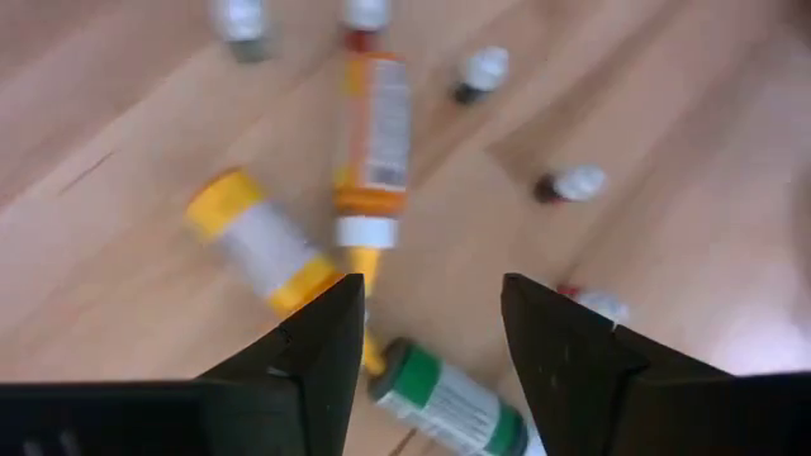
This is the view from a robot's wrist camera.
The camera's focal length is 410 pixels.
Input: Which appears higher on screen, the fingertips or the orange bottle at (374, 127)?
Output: the orange bottle at (374, 127)
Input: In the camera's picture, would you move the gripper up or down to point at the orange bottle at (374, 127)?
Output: up
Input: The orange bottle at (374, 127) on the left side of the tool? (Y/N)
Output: Y
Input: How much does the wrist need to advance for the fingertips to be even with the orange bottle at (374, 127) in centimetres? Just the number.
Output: 10.0
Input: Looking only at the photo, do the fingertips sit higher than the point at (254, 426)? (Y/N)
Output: Y
